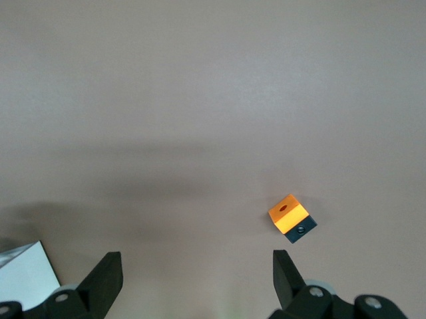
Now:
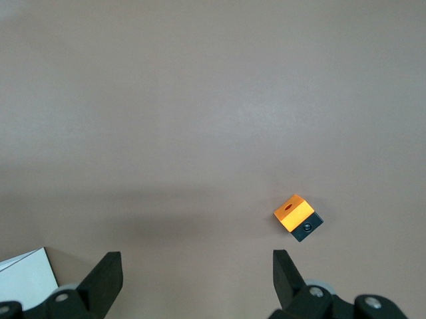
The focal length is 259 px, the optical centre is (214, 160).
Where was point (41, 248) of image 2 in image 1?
[37, 242]
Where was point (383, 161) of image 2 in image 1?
[381, 163]
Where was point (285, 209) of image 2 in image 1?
[280, 210]
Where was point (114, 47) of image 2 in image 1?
[103, 37]
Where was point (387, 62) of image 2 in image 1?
[395, 59]
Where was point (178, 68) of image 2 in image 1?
[173, 62]
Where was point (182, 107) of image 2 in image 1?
[176, 104]
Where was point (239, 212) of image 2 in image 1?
[234, 211]
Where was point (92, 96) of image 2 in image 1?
[81, 90]
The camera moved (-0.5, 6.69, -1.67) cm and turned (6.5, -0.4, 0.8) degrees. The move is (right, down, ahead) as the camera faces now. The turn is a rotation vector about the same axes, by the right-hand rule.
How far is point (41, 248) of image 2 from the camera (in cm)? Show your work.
Match in image 1: (37, 242)
Lens distortion: small
Without the rotation = (37, 242) rotated by (-6.5, 0.4, -0.8) degrees = (33, 278)
Disparity in y = 278 - 248 = 30 px
Pixels from centre = 278 - 160 = 118 px
Depth = (focal length × move down - pixels from centre × move ahead) / disparity = (259 × 6.69 - 118 × (-1.67)) / 30 = (1732.71 - (-197.06)) / 30 = 1929.77 / 30 = 64.3 cm
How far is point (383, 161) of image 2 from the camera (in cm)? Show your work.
Match in image 1: (381, 163)
Lens distortion: small
Without the rotation = (381, 163) rotated by (-6.5, 0.4, -0.8) degrees = (385, 190)
Disparity in y = 190 - 161 = 29 px
Pixels from centre = 190 - 160 = 30 px
Depth = (focal length × move down - pixels from centre × move ahead) / disparity = (259 × 6.69 - 30 × (-1.67)) / 29 = (1732.71 - (-50.1)) / 29 = 1782.81 / 29 = 61.5 cm
